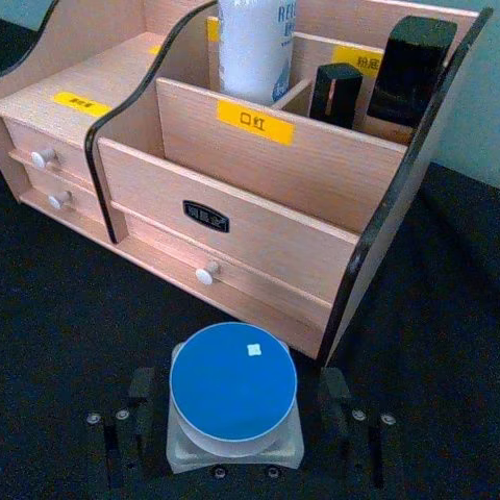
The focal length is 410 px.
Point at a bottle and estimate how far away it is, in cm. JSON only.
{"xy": [256, 26], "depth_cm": 21.7}
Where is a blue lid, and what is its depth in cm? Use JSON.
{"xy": [238, 405], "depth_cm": 14.8}
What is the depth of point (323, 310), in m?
0.22
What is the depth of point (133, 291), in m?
0.28
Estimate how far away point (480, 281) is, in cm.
26.6
